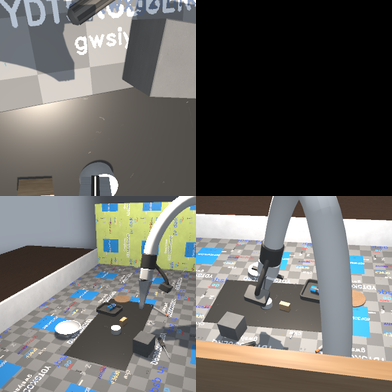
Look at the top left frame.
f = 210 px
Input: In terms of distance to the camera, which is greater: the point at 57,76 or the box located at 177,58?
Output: the point at 57,76
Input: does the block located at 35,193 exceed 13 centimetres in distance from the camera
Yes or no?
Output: yes
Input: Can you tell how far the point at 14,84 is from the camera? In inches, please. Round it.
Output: 8 inches
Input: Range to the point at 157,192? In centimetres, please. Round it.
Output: 31 centimetres
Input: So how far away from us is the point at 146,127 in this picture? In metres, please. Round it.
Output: 0.26 metres
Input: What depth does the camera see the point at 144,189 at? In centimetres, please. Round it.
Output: 30 centimetres
